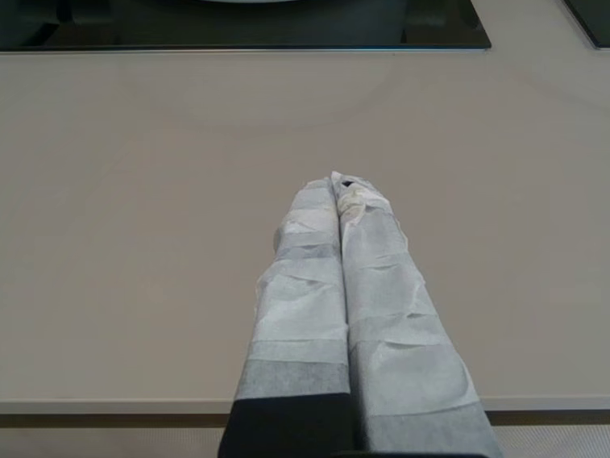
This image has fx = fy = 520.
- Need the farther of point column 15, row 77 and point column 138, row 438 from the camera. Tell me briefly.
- That would be point column 15, row 77.
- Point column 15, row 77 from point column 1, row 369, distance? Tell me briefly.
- I get 22.4 cm.
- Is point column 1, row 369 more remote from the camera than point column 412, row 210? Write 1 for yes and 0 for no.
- 0
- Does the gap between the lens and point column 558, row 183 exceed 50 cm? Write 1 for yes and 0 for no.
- 0
